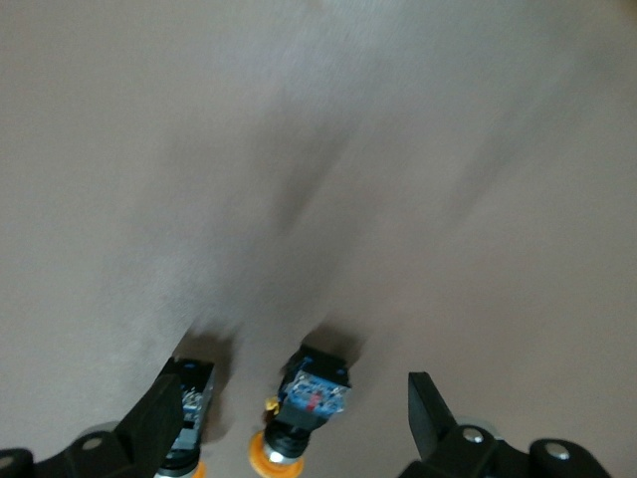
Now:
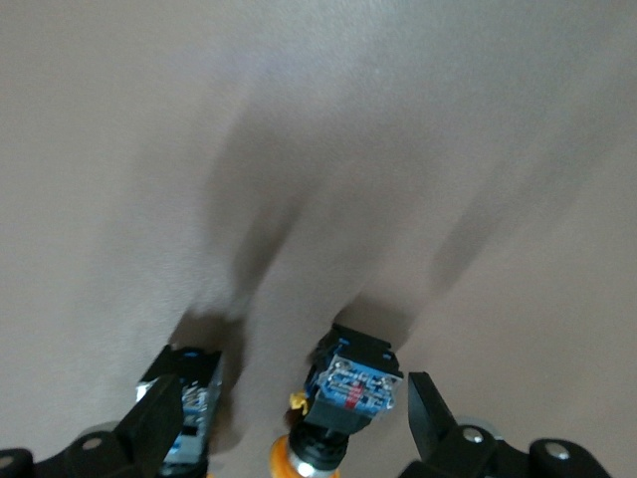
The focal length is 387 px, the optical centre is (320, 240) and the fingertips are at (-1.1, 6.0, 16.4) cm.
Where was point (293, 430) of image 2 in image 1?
[267, 426]
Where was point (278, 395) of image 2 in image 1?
[257, 399]
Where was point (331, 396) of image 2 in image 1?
[296, 401]
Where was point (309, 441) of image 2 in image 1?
[279, 435]
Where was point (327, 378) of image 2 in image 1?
[293, 388]
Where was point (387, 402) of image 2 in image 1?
[339, 407]
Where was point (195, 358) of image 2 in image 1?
[193, 368]
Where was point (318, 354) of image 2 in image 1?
[289, 367]
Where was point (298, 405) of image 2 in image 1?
[271, 407]
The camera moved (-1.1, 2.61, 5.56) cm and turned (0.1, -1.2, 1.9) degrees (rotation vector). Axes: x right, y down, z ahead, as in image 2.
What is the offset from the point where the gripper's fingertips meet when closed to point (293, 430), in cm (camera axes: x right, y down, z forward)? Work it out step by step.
In image 1: (267, 426)
Lens distortion: small, but there's too little parallax to triangulate reliably
Estimated depth: about 19.3 cm
Right of the camera = (x - centre x) * depth / focal length = (293 - 320) * 19.3 / 387 = -1.3 cm
Down from the camera = (y - centre y) * depth / focal length = (430 - 240) * 19.3 / 387 = 9.5 cm
From the fingertips = (right, down, depth) - fingertips = (-1.3, 9.5, 19.3) - (-1.1, 6.0, 16.4) = (-0.2, 3.5, 2.9) cm
Between the fingers? no
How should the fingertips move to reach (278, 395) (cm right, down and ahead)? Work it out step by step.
In image 1: (257, 399)
Lens distortion: small
With the camera's turn undone = (257, 399) rotated by (-0.1, 1.2, -1.9) degrees = (271, 401)
Parallax in x = 271 - 278 = -7 px, too small to triangulate
Estimated depth: about 20.9 cm
Right of the camera = (x - centre x) * depth / focal length = (278 - 320) * 20.9 / 387 = -2.3 cm
Down from the camera = (y - centre y) * depth / focal length = (395 - 240) * 20.9 / 387 = 8.4 cm
From the fingertips = (right, down, depth) - fingertips = (-2.3, 8.4, 20.9) - (-1.1, 6.0, 16.4) = (-1.2, 2.4, 4.5) cm
Between the fingers? no
